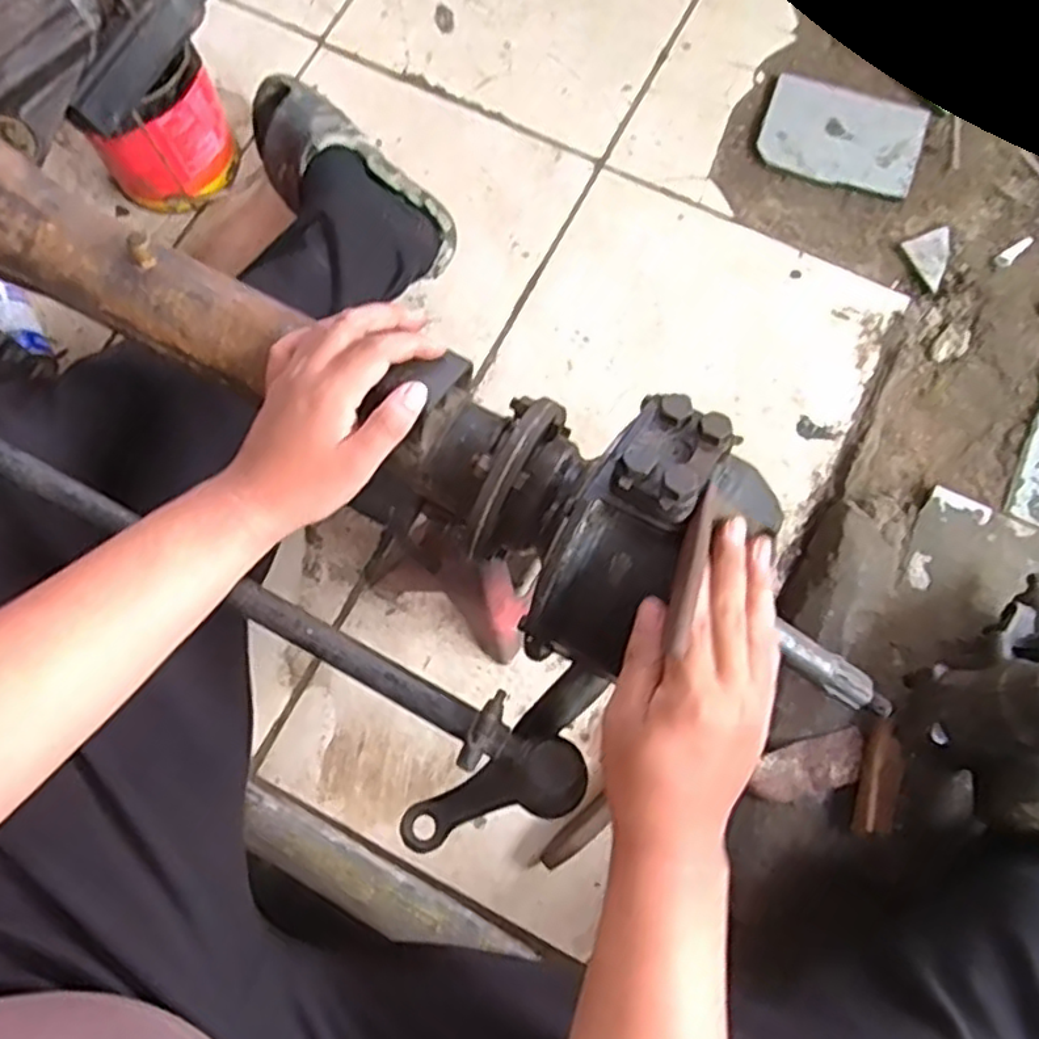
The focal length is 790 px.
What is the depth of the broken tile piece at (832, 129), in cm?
96.5
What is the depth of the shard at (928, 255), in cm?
92.4
